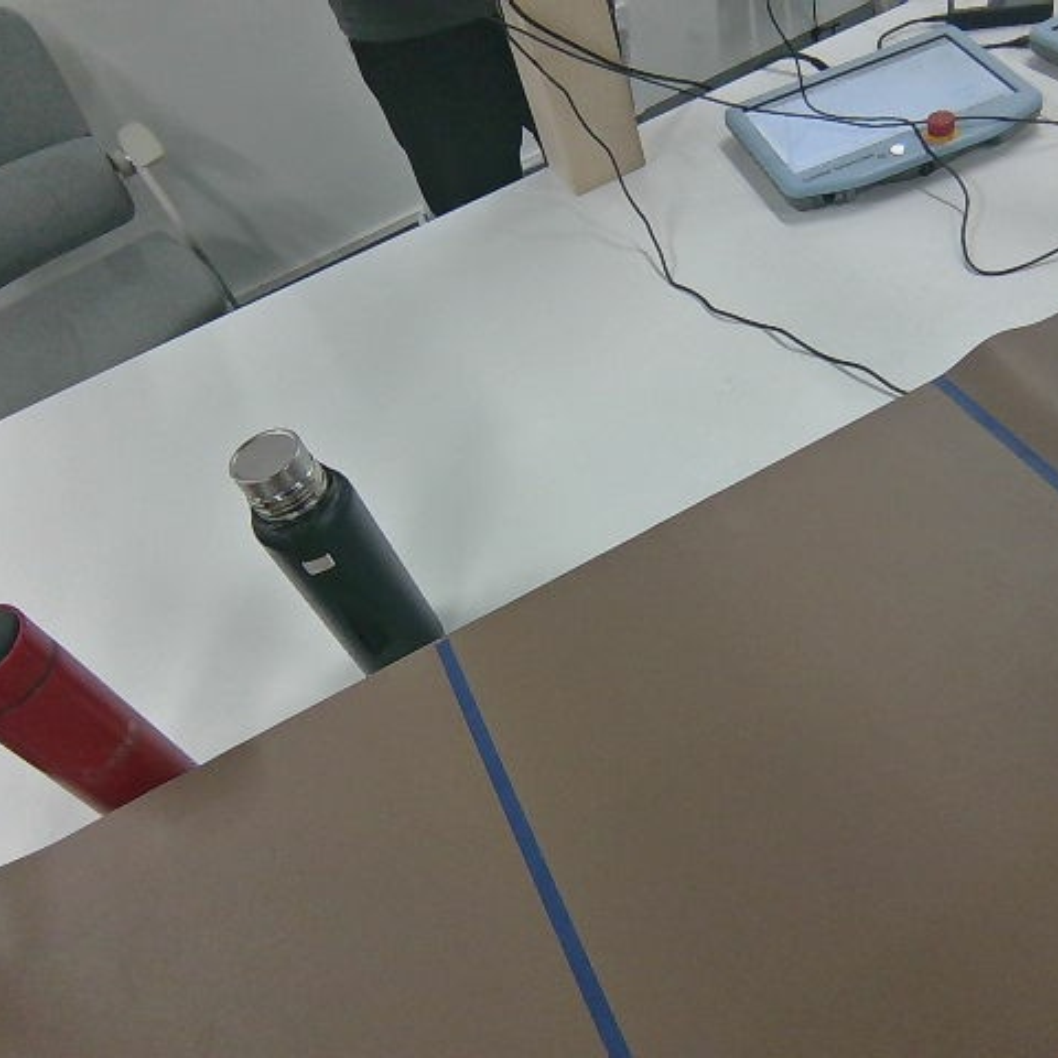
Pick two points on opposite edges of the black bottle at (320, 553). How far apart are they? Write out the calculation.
True span ≈ 6.7 cm
Edges: (286, 576), (373, 520)
Span in pixels = sqrt((373 - 286)^2 + (576 - 520)^2) = 103 px
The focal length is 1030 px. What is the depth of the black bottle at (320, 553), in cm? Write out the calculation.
Distance = focal length * true span / span in pixels = 1030 * 6.7 / 103 = 67.0 cm
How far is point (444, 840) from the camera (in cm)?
59.3
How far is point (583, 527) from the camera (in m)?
0.865
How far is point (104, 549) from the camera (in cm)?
97.2
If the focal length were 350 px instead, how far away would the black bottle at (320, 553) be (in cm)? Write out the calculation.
Distance = focal length * true span / span in pixels = 350 * 6.7 / 103 = 22.8 cm
